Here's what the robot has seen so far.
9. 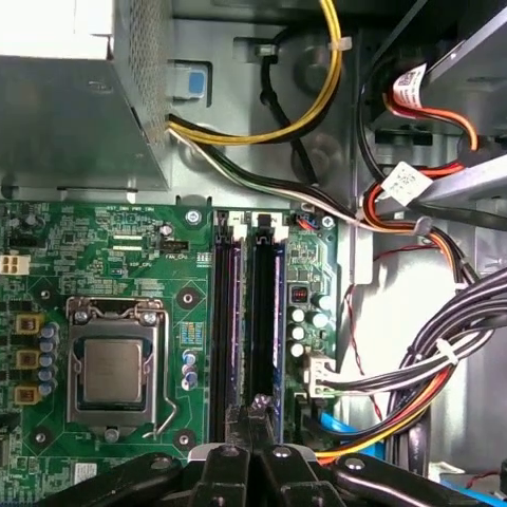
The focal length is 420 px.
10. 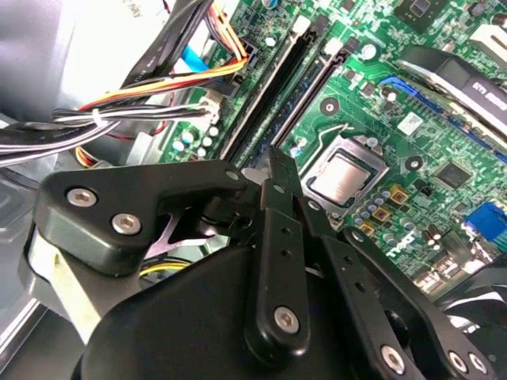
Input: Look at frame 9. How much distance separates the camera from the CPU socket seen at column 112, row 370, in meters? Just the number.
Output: 0.215
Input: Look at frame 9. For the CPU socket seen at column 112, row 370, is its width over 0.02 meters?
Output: yes
